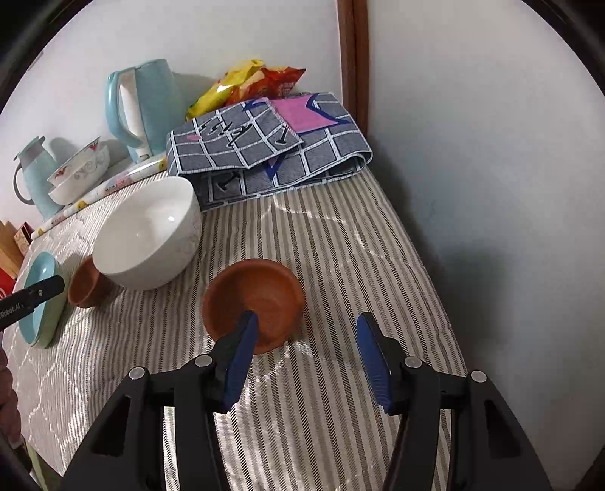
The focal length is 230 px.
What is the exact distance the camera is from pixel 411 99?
0.286 m

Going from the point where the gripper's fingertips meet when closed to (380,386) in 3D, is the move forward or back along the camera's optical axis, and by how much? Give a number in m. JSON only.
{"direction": "back", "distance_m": 0.056}

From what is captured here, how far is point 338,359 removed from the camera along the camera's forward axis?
0.149 meters

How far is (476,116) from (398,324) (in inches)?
9.62

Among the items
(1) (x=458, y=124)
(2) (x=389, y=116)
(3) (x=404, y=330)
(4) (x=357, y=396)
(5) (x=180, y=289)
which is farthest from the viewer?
(2) (x=389, y=116)

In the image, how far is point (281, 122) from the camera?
0.872 ft

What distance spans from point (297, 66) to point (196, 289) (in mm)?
503

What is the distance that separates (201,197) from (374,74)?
42.1cm

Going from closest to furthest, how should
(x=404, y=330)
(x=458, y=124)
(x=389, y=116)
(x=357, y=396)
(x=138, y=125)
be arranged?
(x=357, y=396) < (x=404, y=330) < (x=458, y=124) < (x=138, y=125) < (x=389, y=116)

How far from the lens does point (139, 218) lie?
0.671ft

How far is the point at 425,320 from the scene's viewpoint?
160mm

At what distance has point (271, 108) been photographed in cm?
26.8

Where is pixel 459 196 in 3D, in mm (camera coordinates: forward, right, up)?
(257, 206, 81)

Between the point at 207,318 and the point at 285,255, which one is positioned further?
the point at 285,255

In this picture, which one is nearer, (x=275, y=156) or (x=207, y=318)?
(x=207, y=318)

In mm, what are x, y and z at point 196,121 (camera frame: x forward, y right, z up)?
(283, -169, 208)

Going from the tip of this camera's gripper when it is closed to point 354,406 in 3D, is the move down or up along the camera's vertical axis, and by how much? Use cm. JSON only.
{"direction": "down", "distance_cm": 6.2}

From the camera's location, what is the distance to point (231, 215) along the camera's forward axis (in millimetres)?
239

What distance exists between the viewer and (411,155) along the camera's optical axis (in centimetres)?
34.8

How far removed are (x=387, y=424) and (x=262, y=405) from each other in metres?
0.085

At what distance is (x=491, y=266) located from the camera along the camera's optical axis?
220 mm

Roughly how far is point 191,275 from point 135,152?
32.1 centimetres

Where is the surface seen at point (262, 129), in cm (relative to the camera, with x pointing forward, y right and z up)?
(27.3, -5.9, 17.1)

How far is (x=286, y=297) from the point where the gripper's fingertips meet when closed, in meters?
0.038

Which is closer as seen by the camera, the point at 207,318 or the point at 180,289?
the point at 207,318

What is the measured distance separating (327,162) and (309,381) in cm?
21.4

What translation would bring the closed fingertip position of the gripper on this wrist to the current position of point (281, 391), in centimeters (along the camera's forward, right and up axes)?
(0.9, -1.8, -5.4)
